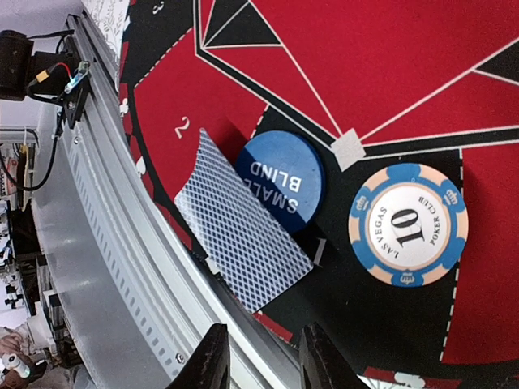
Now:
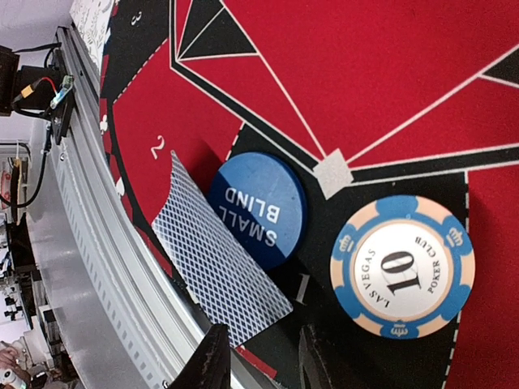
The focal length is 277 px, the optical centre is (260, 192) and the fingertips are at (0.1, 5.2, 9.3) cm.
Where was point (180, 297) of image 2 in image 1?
[199, 269]
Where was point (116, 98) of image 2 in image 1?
[137, 82]
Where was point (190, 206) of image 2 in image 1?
[215, 179]
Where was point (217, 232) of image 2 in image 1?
[243, 202]
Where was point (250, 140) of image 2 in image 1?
[274, 120]
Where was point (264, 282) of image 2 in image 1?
[287, 244]
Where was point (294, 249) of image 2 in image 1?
[313, 215]
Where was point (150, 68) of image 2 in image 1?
[174, 55]
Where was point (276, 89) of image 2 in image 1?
[298, 76]
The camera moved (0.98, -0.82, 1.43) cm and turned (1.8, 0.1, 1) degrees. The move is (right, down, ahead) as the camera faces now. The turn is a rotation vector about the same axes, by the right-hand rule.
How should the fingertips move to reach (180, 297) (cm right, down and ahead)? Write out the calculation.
Match in image 1: (199, 269)
Lens distortion: too large to triangulate
Estimated depth ≈ 15.3 cm
Right of the camera ≈ -4.8 cm
Down from the camera ≈ 6.3 cm
From the fingertips = (right, down, depth) - fingertips = (-4.8, 6.3, 15.3) - (0.1, 5.2, 9.3) = (-4.9, 1.1, 6.0) cm
Between the fingers? no
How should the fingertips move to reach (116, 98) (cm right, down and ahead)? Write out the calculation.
Match in image 1: (137, 82)
Lens distortion: too large to triangulate
Estimated depth ≈ 18.5 cm
Right of the camera ≈ -11.1 cm
Down from the camera ≈ -7.3 cm
From the fingertips = (right, down, depth) - fingertips = (-11.1, -7.3, 18.5) - (0.1, 5.2, 9.3) = (-11.2, -12.5, 9.2) cm
Between the fingers? no
